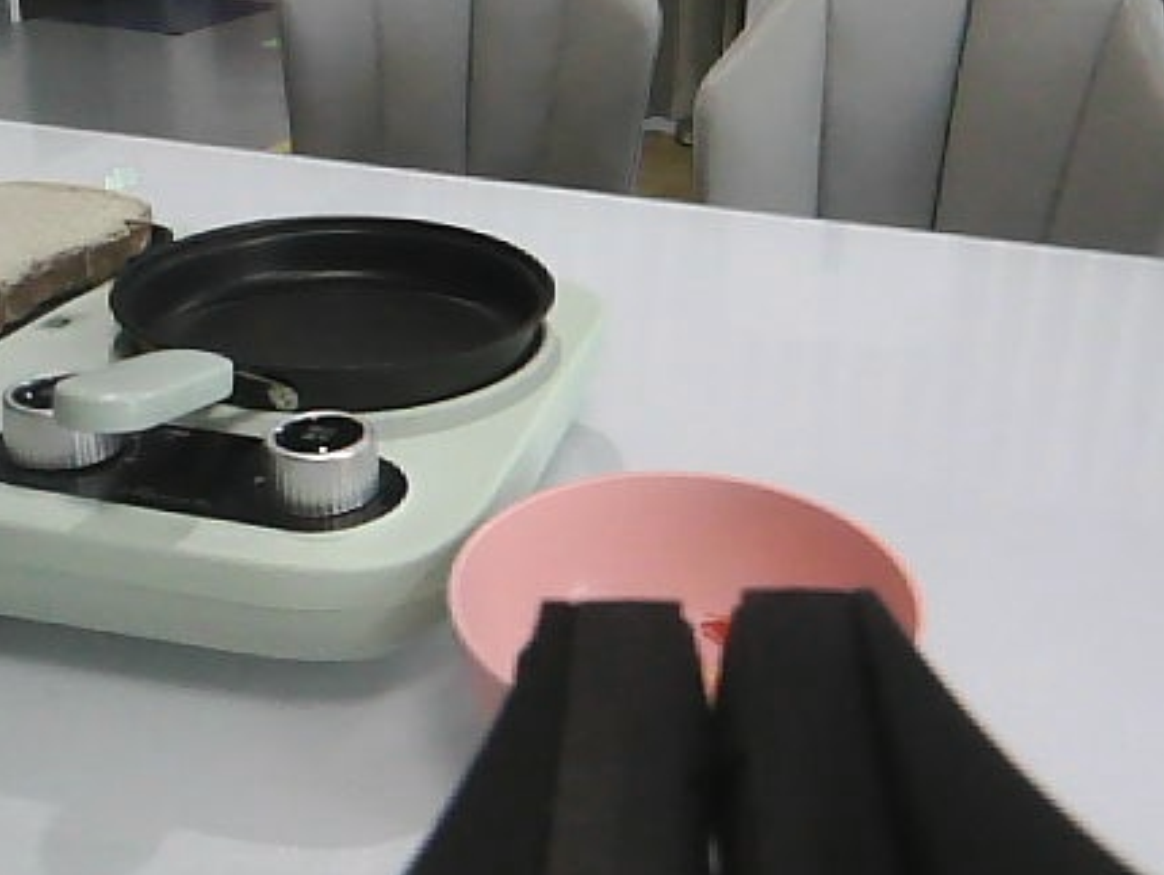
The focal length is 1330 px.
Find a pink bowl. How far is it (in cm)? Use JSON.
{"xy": [683, 537], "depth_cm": 42.6}
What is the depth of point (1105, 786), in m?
0.39
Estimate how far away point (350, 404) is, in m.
0.45
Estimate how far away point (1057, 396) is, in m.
0.66
